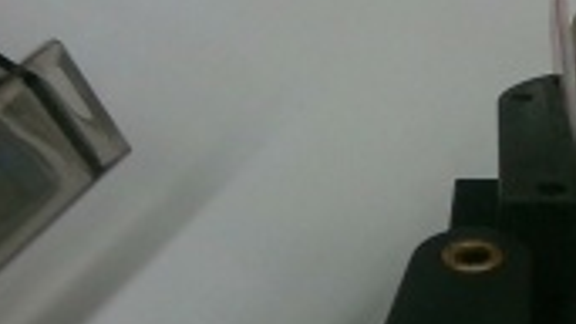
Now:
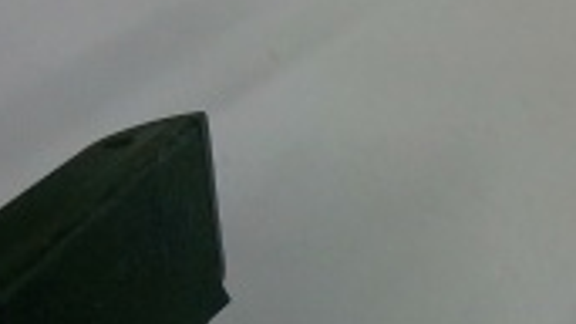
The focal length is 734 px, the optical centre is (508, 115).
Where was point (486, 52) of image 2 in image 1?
hidden
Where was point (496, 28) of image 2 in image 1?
hidden
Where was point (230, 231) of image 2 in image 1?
out of view
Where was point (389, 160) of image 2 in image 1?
out of view
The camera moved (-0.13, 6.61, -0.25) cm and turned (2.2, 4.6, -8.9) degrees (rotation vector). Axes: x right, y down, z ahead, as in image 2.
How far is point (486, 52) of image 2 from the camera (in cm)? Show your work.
Same point in image 1: hidden, so can't triangulate
Depth by eye ≈ 19.6 cm
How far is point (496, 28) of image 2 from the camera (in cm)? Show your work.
Same point in image 1: hidden, so can't triangulate
Depth by eye ≈ 20.2 cm
